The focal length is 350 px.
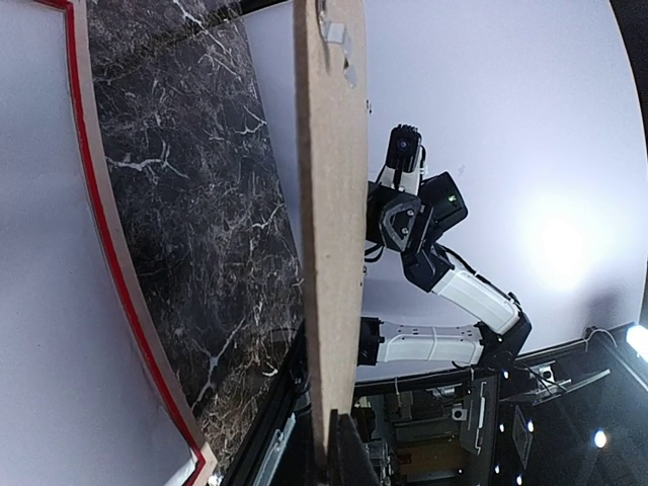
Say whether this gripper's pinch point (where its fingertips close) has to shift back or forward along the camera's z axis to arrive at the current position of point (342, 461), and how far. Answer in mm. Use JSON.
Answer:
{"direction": "back", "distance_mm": 26}

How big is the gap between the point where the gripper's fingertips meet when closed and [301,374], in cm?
51.7

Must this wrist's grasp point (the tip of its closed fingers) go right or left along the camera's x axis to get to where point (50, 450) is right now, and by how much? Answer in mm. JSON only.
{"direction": "left", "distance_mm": 162}

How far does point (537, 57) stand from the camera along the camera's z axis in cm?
61.6

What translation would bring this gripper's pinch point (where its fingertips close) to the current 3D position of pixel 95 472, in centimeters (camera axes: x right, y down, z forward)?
(-14.8, 9.7, 7.1)

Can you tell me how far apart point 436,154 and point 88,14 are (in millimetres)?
688

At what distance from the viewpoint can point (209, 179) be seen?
1.377 feet

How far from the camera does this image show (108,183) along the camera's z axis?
0.735 feet

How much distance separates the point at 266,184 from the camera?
2.055ft

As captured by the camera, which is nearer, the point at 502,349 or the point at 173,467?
the point at 173,467

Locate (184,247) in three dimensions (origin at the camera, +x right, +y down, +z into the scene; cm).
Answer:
(-13.5, 0.3, 34.4)

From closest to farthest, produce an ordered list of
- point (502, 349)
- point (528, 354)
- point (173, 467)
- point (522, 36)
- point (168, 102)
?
point (173, 467), point (168, 102), point (502, 349), point (522, 36), point (528, 354)

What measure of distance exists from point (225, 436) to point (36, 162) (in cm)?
32.4

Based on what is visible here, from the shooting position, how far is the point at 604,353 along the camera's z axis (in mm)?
697

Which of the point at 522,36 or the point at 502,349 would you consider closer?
the point at 502,349

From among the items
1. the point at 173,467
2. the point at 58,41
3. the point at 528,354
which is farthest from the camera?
the point at 528,354

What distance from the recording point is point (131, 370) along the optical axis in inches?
8.93

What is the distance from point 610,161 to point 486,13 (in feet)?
1.54

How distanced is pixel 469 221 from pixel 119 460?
2.507ft

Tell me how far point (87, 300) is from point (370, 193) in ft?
0.97

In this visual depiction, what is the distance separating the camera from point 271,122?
2.409 feet

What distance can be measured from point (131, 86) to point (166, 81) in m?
0.07

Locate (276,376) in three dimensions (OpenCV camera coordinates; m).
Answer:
(-0.059, 0.203, 0.509)

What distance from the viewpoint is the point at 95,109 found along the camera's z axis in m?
0.21

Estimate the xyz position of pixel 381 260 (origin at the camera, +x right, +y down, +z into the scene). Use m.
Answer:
(0.152, 0.038, 0.792)

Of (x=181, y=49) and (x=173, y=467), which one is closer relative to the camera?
(x=173, y=467)

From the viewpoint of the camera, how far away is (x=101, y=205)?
0.711 ft
